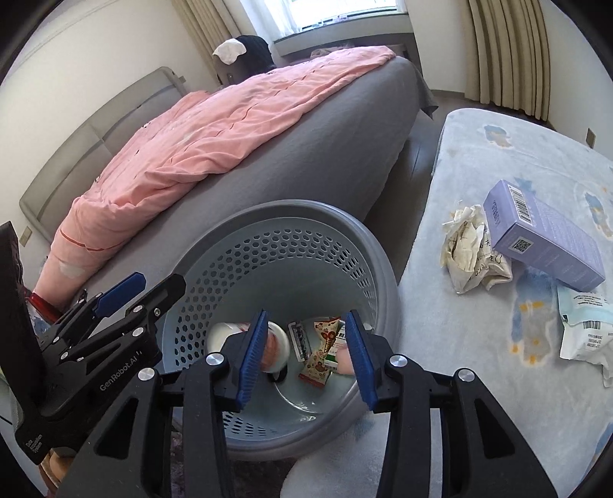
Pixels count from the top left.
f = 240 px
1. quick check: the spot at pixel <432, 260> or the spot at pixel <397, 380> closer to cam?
spot at pixel <397, 380>
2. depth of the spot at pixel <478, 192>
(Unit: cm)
20.5
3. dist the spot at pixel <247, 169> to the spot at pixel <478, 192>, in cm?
32.6
